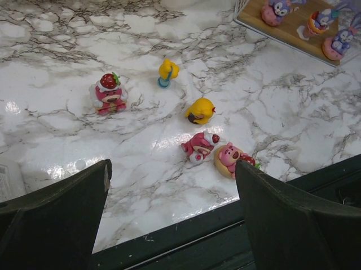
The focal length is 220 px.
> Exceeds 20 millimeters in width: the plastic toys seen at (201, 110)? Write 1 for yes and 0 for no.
1
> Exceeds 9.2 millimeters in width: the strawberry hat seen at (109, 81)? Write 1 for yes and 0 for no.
1
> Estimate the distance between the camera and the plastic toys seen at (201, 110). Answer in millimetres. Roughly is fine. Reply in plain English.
It's 345 millimeters away.
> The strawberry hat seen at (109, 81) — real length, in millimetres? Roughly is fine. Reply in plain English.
close to 30 millimeters
